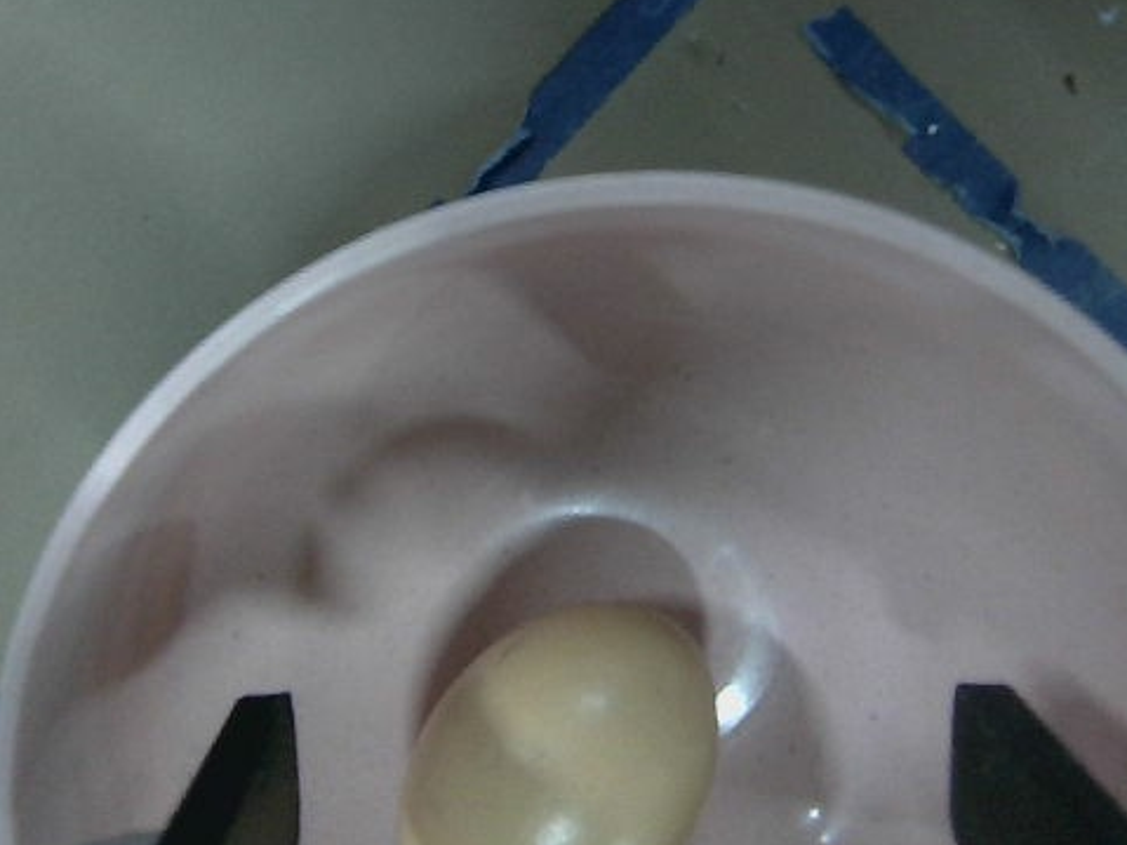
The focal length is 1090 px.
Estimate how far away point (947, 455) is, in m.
0.163
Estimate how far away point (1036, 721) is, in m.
0.131
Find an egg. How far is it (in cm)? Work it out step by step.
Location: (563, 759)
Opposite edges: (415, 747), (716, 747)
Size in pixels = 716 - 415 = 301 px
Actual size ≈ 4.7 cm
Distance = focal length × actual size / size in pixels = 1090 × 4.7 / 301 = 17.0 cm
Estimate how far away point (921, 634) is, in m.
0.170
